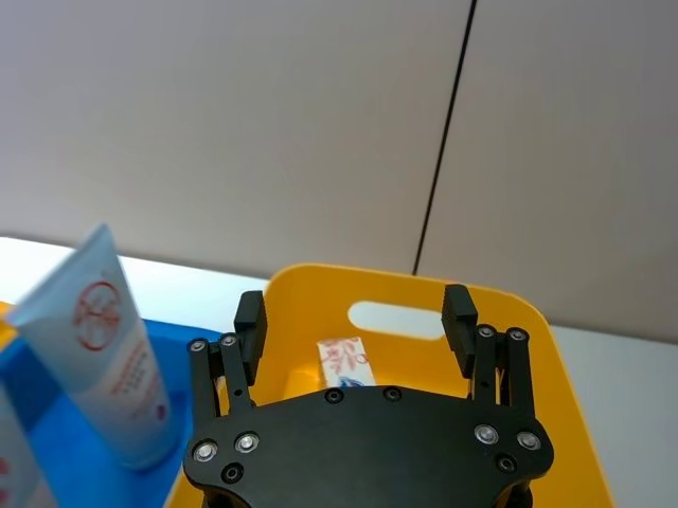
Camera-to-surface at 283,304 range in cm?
30.0

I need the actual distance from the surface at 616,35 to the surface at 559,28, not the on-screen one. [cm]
3.6

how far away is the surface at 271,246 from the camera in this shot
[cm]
43.8

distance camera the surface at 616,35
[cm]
27.1

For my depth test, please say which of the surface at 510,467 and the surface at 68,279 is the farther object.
surface at 68,279

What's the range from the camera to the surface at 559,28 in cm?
27.4

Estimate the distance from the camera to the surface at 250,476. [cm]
9.6

